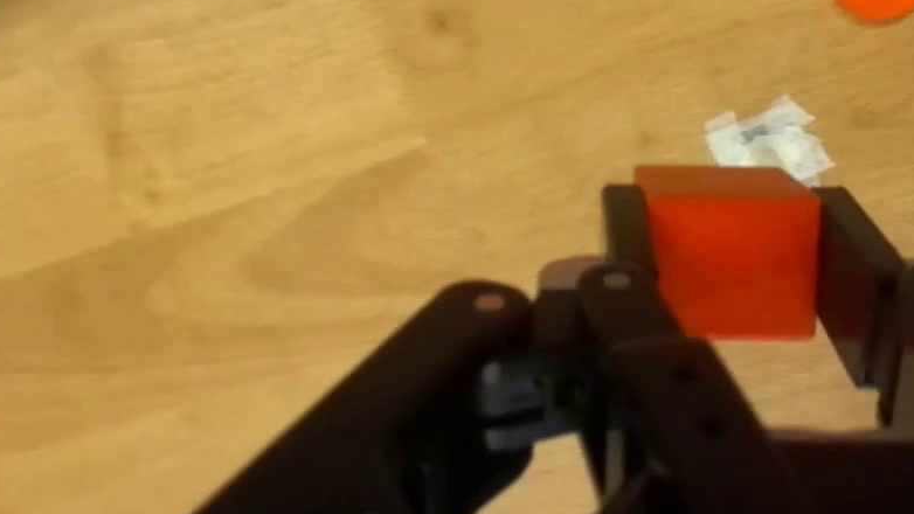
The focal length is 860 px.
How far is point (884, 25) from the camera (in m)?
0.34
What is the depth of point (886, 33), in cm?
33.7
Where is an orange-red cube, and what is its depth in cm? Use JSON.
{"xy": [735, 266], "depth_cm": 15.9}
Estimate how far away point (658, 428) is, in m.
0.09
